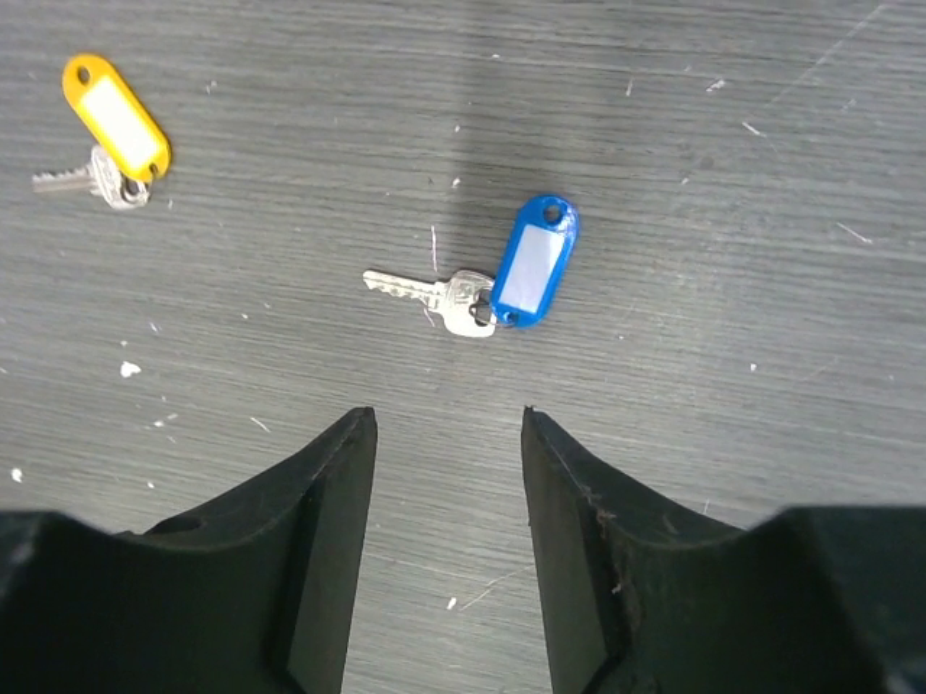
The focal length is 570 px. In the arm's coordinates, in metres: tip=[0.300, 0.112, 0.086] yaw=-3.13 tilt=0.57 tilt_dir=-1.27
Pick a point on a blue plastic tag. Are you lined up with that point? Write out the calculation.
Blue plastic tag: pixel (533, 263)
Where the gripper would land: (483, 340)
Error right in the picture ≈ 0.018 m
Error up in the picture ≈ 0.031 m
Picture right, in the arm's axes = (cos(yaw), sin(yaw)) = (cos(-3.13), sin(-3.13)) = (-1.000, -0.012)
Picture up, in the arm's axes = (-sin(yaw), cos(yaw)) = (0.012, -1.000)
Move = error right × picture right + error up × picture up = 0.018 × (-1.000, -0.012) + 0.031 × (0.012, -1.000) = (-0.018, -0.031) m
New position = tip + move = (0.300, 0.112) + (-0.018, -0.031) = (0.282, 0.081) m
Distance to move = √((-0.018)² + (-0.031)²) = 0.036 m
Lined up (within 0.02 m)? 0.036 ≥ 0.02, so no
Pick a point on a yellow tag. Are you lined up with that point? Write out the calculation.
Yellow tag: pixel (113, 133)
Where the gripper would land: (483, 340)
Error right in the picture ≈ -0.136 m
Error up in the picture ≈ 0.076 m
Picture right, in the arm's axes = (cos(yaw), sin(yaw)) = (cos(-3.13), sin(-3.13)) = (-1.000, -0.012)
Picture up, in the arm's axes = (-sin(yaw), cos(yaw)) = (0.012, -1.000)
Move = error right × picture right + error up × picture up = -0.136 × (-1.000, -0.012) + 0.076 × (0.012, -1.000) = (0.137, -0.074) m
New position = tip + move = (0.300, 0.112) + (0.137, -0.074) = (0.437, 0.038) m
Distance to move = √(0.137² + (-0.074)²) = 0.156 m
Lined up (within 0.02 m)? 0.156 ≥ 0.02, so no
